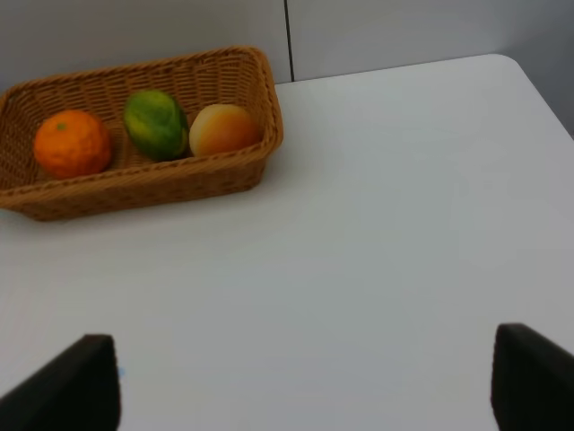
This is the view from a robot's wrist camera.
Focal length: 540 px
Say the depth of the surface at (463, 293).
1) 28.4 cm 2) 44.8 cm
2)
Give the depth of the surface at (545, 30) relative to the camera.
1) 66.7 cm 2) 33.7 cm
1)
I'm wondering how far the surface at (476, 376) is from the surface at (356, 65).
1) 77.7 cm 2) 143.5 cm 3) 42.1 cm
3)
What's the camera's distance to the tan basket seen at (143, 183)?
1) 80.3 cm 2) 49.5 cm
2)
